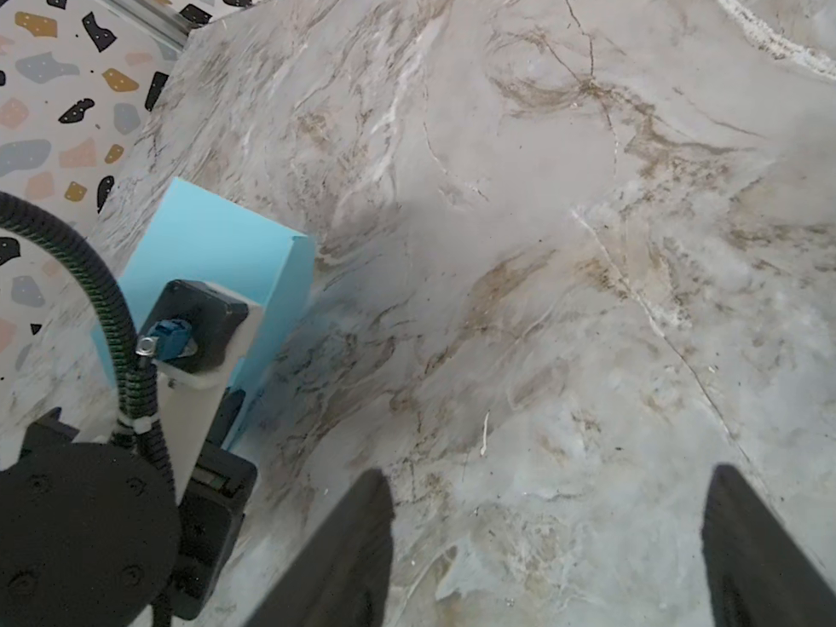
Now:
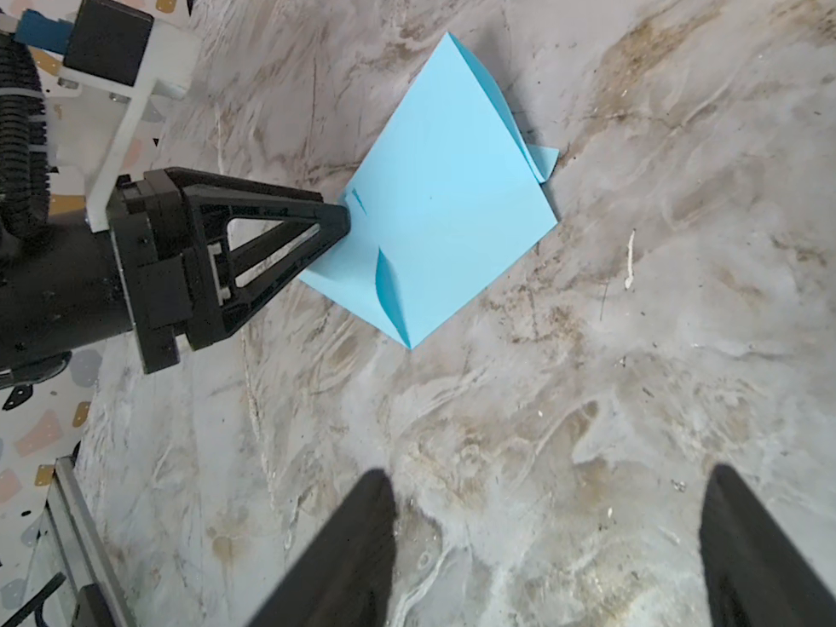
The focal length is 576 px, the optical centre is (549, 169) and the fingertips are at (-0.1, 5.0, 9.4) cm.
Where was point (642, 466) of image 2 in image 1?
[486, 592]
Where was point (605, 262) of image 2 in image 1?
[468, 436]
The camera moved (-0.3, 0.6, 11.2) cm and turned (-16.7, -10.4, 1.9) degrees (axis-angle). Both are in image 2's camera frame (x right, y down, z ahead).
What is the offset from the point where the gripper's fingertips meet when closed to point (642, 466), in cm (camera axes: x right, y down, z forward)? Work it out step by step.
Match in image 1: (486, 592)
Lens distortion: small, but non-square pixels can throw off triangulation
Depth ~ 18.4 cm
Right of the camera ~ 3.0 cm
Down from the camera ~ 8.9 cm
From the fingertips = (right, down, depth) - fingertips = (3.0, 8.9, 18.4) - (-0.1, 5.0, 9.4) = (3.1, 3.9, 9.0) cm
Between the fingers? no
